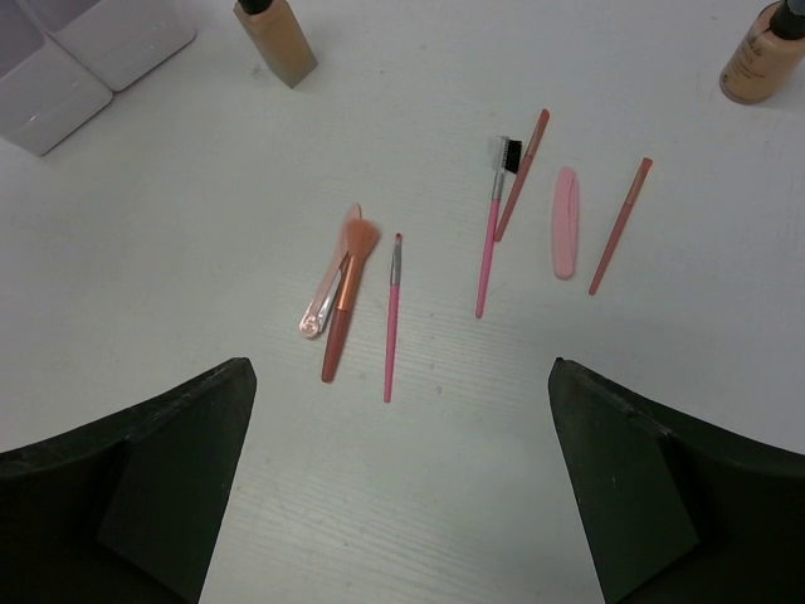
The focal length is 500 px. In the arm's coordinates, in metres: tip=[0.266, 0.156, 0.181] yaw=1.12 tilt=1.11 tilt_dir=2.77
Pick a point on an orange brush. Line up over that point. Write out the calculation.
Orange brush: at (361, 233)
Spot straight below the gripper: (452, 400)
Error right in the picture ≈ -0.060 m
Error up in the picture ≈ 0.118 m
Picture right, in the arm's axes = (cos(yaw), sin(yaw)) = (cos(1.12), sin(1.12)) = (0.436, 0.900)
Picture up, in the arm's axes = (-sin(yaw), cos(yaw)) = (-0.900, 0.436)
Move = error right · picture right + error up · picture up = -0.060 · (0.436, 0.900) + 0.118 · (-0.900, 0.436) = (-0.132, -0.003) m
New position = tip + move = (0.266, 0.156) + (-0.132, -0.003) = (0.134, 0.153) m
Length of the move = √((-0.132)² + (-0.003)²) = 0.132 m
Already lined up (within 0.02 m)? 0.132 ≥ 0.02, so no
